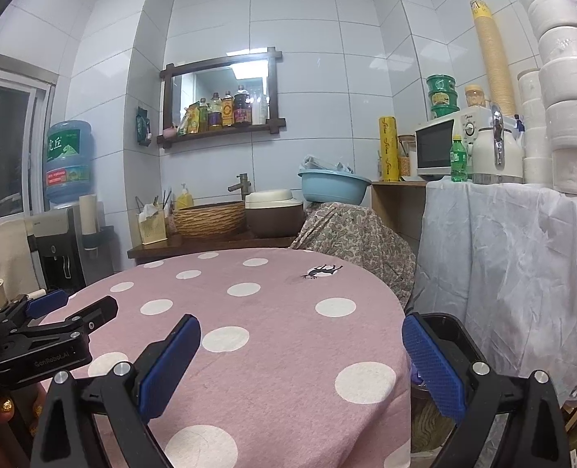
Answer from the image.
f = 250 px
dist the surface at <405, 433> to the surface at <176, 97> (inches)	70.8
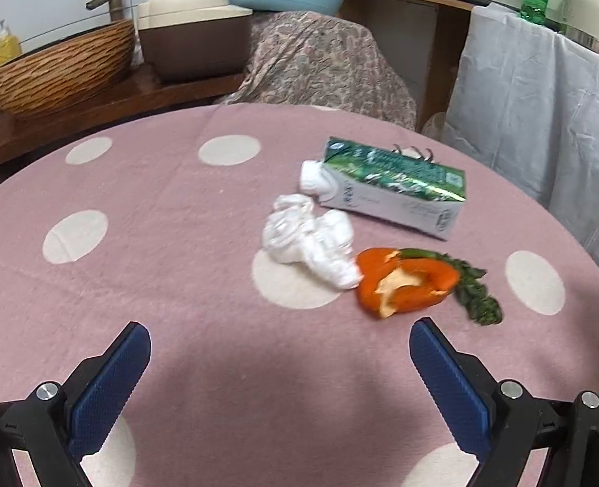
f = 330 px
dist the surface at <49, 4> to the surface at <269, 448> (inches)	44.7
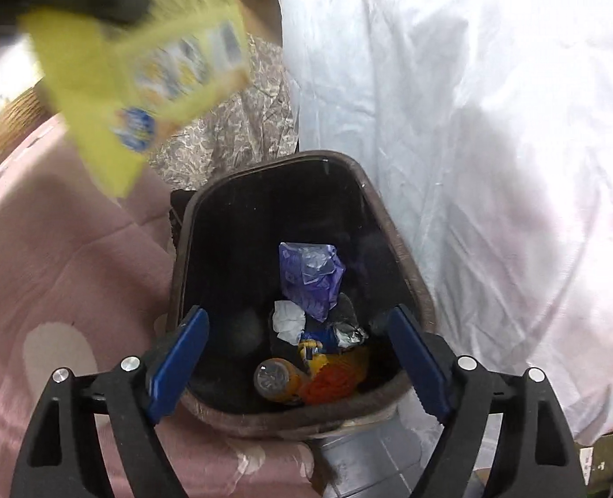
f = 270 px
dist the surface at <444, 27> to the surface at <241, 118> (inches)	24.9
